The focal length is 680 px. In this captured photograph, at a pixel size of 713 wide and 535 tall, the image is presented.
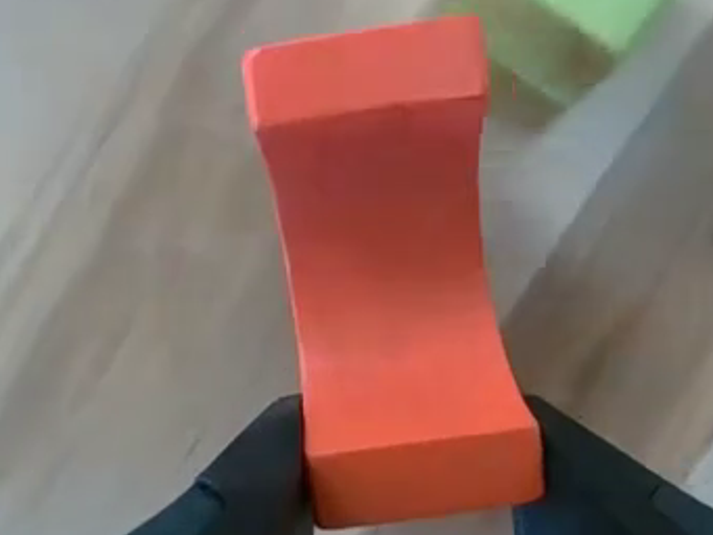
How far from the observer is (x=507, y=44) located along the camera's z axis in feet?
0.38

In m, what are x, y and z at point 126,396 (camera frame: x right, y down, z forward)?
(-0.044, 0.025, 0.128)

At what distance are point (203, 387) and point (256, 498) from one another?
0.199ft

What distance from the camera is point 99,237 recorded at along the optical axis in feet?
0.42

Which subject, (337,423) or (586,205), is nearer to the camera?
(337,423)

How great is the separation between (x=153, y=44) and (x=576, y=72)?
0.08 m

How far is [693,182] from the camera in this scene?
124mm

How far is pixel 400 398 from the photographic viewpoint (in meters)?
0.09

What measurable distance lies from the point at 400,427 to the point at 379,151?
3.5 centimetres

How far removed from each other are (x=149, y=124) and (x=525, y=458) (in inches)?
3.59

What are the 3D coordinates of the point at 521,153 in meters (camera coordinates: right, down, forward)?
(0.030, -0.021, 0.126)

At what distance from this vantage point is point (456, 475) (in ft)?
0.27

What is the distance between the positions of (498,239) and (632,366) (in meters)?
0.03

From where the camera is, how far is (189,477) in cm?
12.7

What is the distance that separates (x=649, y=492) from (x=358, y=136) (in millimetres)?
53

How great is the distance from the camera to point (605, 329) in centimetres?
12.4

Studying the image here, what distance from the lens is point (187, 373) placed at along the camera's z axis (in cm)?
12.8

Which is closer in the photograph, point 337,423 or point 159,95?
point 337,423

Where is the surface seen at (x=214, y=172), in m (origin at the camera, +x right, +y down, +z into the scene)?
(-0.027, -0.018, 0.129)

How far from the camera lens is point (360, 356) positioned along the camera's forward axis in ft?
0.29

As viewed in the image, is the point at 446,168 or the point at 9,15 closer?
the point at 446,168
